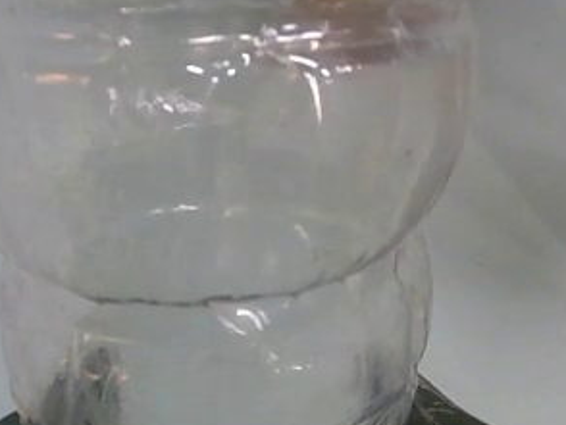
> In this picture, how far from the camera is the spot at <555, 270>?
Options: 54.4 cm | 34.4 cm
34.4 cm
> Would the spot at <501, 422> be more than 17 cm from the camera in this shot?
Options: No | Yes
Yes
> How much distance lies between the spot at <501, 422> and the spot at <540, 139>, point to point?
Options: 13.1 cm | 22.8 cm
13.1 cm
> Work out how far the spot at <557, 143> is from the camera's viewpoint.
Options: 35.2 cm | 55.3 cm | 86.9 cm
35.2 cm
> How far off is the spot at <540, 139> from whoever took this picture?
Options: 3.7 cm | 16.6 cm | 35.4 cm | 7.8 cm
35.4 cm
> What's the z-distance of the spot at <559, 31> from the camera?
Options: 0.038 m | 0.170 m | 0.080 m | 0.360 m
0.360 m
